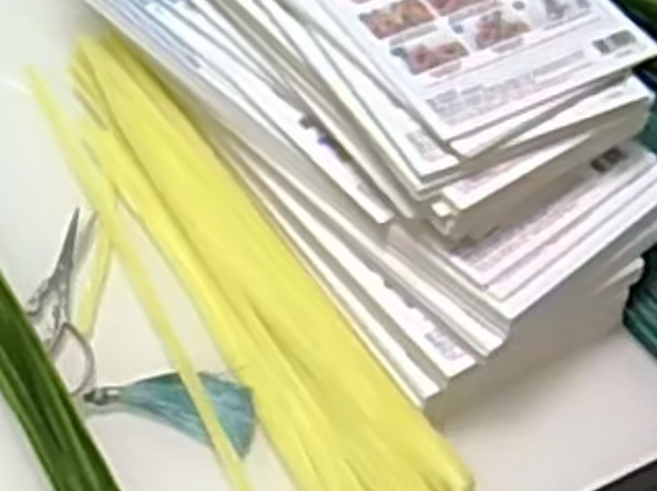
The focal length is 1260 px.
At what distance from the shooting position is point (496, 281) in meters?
0.516

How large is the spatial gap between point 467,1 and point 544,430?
18.9 centimetres

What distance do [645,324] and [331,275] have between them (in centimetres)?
14.2

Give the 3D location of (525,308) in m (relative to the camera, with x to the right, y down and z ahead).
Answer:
(0.079, 0.025, 0.512)

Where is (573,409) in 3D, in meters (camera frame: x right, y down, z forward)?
(0.107, 0.072, 0.560)

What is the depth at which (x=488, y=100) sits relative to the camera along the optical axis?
523 millimetres

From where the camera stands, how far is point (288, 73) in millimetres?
564

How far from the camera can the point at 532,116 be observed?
52.3 cm

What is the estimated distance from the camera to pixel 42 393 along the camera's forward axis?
50.7cm

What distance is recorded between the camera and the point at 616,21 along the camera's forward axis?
1.818 ft

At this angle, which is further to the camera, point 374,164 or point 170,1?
point 170,1

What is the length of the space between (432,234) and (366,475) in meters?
0.102

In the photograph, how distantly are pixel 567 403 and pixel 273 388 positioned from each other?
0.130 m

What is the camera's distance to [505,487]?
1.734 ft

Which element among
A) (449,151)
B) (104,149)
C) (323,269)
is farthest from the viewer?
(104,149)

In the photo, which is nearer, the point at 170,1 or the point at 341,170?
the point at 341,170

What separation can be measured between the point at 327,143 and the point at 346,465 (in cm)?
14.1

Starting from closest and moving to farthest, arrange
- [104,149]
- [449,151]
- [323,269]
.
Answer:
1. [449,151]
2. [323,269]
3. [104,149]

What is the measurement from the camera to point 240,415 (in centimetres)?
53.4

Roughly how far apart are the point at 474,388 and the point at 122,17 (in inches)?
9.76

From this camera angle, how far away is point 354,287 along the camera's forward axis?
1.807 ft

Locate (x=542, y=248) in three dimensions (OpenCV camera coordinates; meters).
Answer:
(0.088, 0.001, 0.529)
